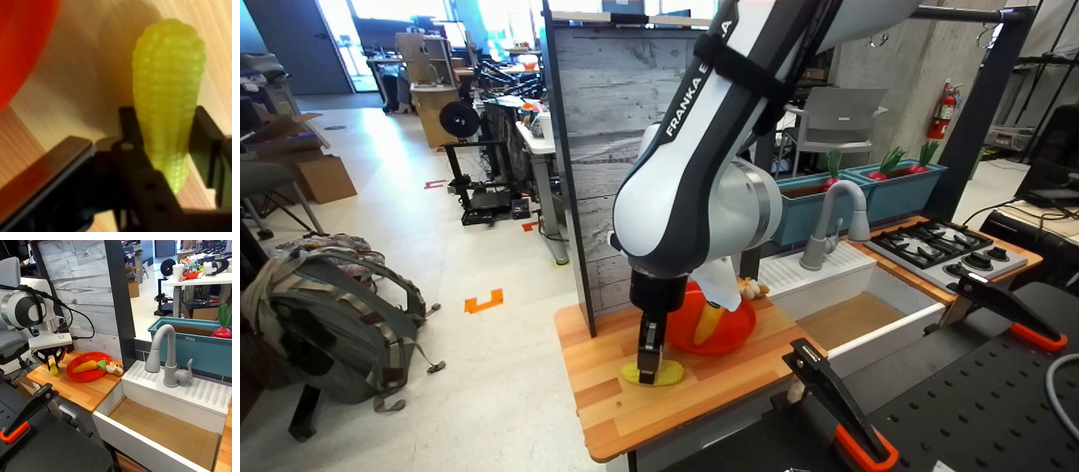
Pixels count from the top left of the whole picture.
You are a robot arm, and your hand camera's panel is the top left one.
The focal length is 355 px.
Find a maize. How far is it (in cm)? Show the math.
Position in the image: (169, 77)
Opposite edges: (133, 100), (195, 109)
Size in pixels = sqrt((195 - 133)**2 + (109 - 100)**2) = 63 px
True size ~ 2.6 cm
Distance from the camera = focal length * true size / size in pixels = 355 * 2.6 / 63 = 14.7 cm
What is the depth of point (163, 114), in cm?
14.7
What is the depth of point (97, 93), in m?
0.171
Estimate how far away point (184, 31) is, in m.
0.137
